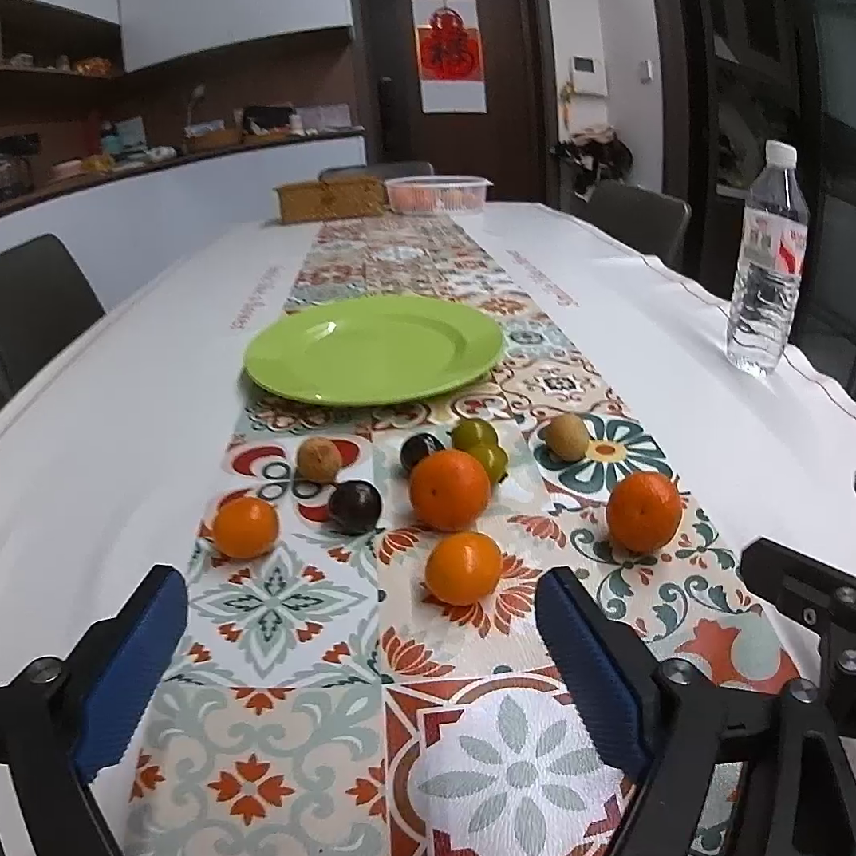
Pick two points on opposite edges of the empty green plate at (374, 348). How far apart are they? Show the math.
True span ≈ 21.8 cm
Edges: (243, 360), (505, 341)
Apparent span = √((505 − 243)² + (360 − 341)²) = 263 px
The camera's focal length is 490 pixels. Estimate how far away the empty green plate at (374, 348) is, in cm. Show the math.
Distance = focal length × true span / apparent span = 490 × 21.8 / 263 = 40.6 cm
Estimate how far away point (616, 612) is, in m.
0.192
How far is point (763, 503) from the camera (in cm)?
22.8
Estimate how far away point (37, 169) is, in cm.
145.5
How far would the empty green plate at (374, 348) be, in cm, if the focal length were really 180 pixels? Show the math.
Distance = focal length × true span / apparent span = 180 × 21.8 / 263 = 14.9 cm
